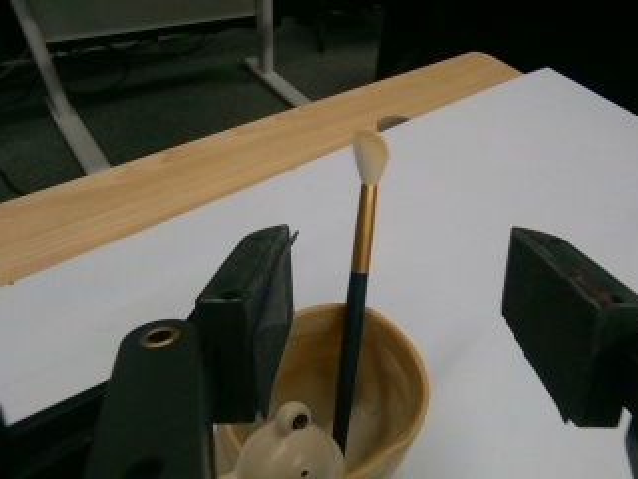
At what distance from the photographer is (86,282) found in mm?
274

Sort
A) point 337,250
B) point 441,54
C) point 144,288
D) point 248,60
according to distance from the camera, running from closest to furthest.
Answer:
point 144,288 < point 337,250 < point 441,54 < point 248,60

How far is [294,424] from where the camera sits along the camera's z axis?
0.125m

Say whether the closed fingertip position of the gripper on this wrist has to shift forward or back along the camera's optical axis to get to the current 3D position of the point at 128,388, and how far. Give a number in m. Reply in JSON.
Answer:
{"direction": "back", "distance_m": 0.052}

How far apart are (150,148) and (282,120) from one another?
1155mm

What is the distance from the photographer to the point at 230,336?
75 millimetres

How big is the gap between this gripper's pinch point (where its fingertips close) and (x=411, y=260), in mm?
196

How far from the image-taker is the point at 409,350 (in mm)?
169

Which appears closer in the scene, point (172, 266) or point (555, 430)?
point (555, 430)

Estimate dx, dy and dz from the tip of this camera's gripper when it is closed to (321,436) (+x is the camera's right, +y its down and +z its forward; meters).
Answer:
(-0.019, 0.050, 0.014)

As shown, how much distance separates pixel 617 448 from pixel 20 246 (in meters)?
0.394

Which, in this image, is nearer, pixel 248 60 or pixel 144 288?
pixel 144 288

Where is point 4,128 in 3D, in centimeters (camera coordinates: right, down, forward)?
(-103.2, -36.6, 151.8)

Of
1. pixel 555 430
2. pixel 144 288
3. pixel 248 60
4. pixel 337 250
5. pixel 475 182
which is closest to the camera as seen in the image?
pixel 555 430

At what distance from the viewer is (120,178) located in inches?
14.42

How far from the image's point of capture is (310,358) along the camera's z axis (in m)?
0.200

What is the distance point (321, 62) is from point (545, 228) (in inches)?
71.25

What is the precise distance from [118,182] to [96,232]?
54 mm

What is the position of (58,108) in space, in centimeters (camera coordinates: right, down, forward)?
(-83.8, -42.3, 147.2)

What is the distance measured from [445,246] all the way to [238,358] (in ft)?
0.857

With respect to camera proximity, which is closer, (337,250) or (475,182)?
(337,250)

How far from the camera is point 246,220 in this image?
0.316 m

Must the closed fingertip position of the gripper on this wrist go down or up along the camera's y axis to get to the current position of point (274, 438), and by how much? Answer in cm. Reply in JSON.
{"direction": "down", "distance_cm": 4.8}

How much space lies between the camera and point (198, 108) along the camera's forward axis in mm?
1630

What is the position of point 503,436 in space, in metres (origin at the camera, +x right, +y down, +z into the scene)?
(0.100, 0.106, 0.225)

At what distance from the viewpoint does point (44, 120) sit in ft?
5.122

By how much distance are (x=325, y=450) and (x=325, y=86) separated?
183.1cm
